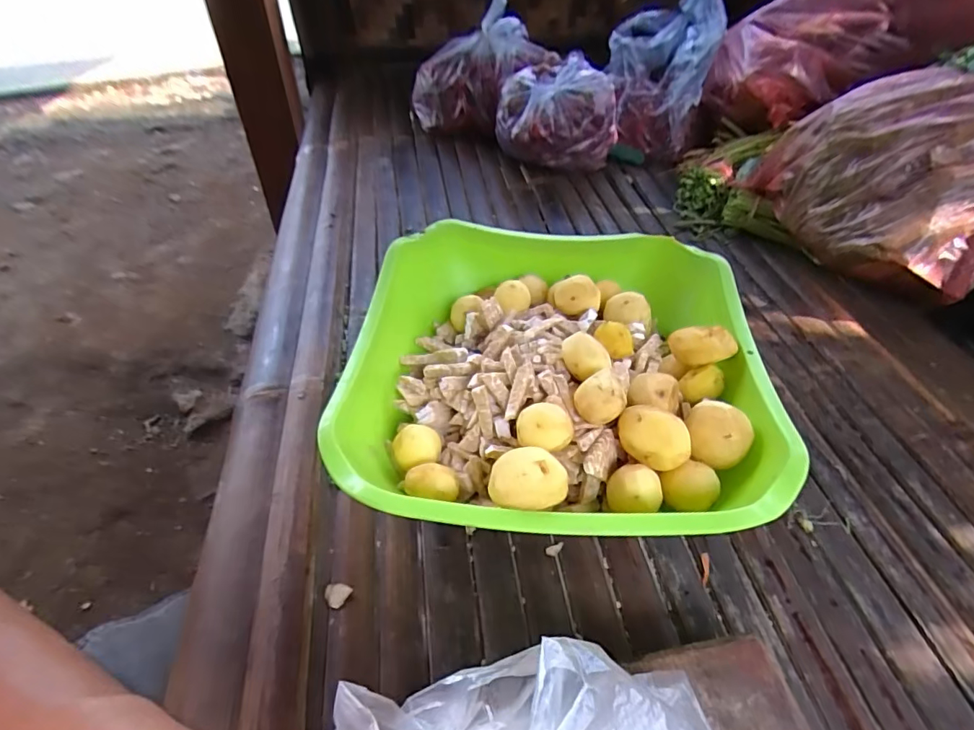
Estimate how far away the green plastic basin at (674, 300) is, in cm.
38.6
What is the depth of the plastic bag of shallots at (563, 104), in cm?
69.1
